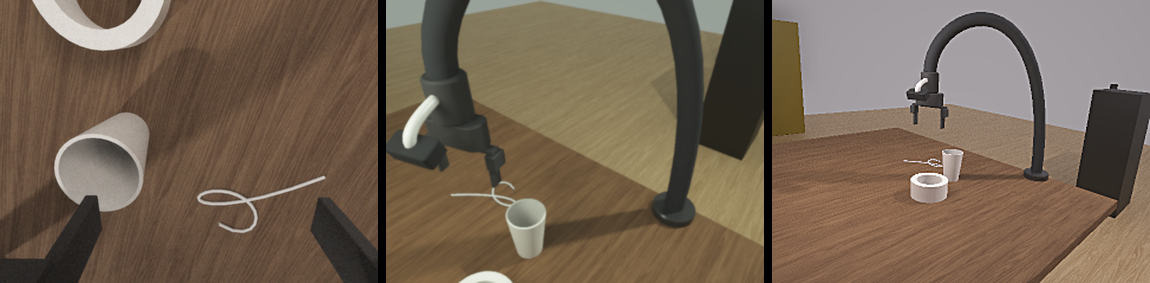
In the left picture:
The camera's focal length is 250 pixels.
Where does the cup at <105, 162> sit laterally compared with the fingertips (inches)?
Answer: Left: 3.7 in
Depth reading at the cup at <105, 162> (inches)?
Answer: 10.3 in
